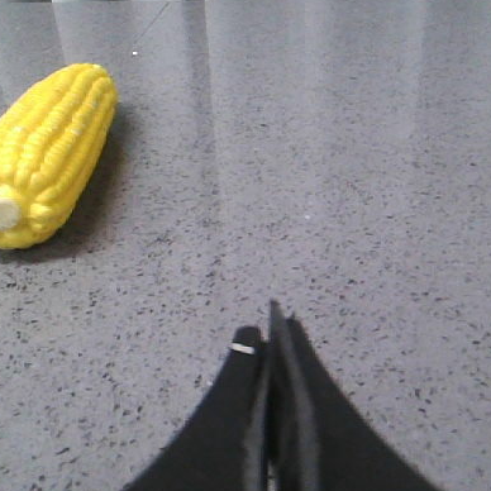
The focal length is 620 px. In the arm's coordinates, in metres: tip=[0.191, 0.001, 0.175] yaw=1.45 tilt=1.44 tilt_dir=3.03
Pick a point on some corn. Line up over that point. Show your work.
Corn: at (34, 158)
Going straight down, the gripper lands: below the picture
Error right in the picture ≈ -0.098 m
Error up in the picture ≈ 0.146 m
Picture right, in the arm's axes = (cos(yaw), sin(yaw)) = (cos(1.45), sin(1.45)) = (0.121, 0.993)
Picture up, in the arm's axes = (-sin(yaw), cos(yaw)) = (-0.993, 0.121)
Move = error right × picture right + error up × picture up = -0.098 × (0.121, 0.993) + 0.146 × (-0.993, 0.121) = (-0.157, -0.080) m
Goal = tip + move = (0.191, 0.001) + (-0.157, -0.080) = (0.034, -0.079) m
Length of the move = √((-0.157)² + (-0.080)²) = 0.176 m
Lined up before moving (within 0.02 m)? 0.176 ≥ 0.02, so no
